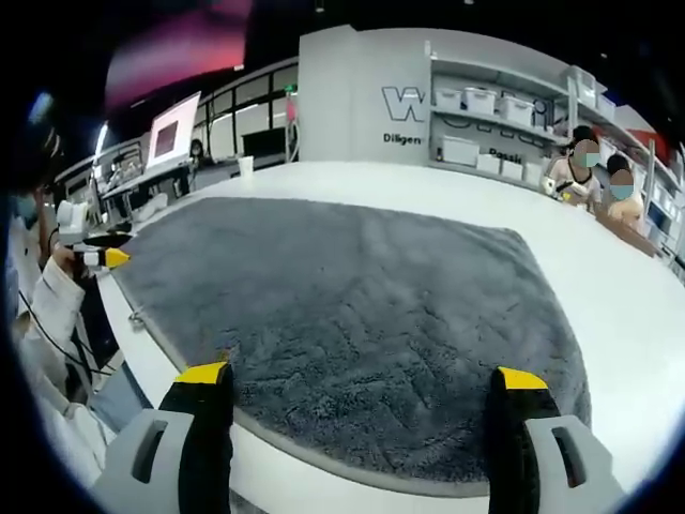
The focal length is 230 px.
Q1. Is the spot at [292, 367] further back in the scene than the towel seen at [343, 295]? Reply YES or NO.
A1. NO

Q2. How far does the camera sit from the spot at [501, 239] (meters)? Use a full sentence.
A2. Looking through the camera, the spot at [501, 239] is about 0.264 m away.

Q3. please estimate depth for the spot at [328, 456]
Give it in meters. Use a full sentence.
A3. The estimated depth of the spot at [328, 456] from the camera is 0.072 m.

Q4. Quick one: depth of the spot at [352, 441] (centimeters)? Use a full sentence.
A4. The z-distance from the camera to the spot at [352, 441] is 7.9 cm.

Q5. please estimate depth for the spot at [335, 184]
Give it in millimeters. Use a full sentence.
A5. Measured from the camera, the spot at [335, 184] is 549 mm away.

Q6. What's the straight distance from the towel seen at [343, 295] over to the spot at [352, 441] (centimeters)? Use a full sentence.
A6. Measured in 3D, the distance from the towel seen at [343, 295] to the spot at [352, 441] is 10.9 cm.

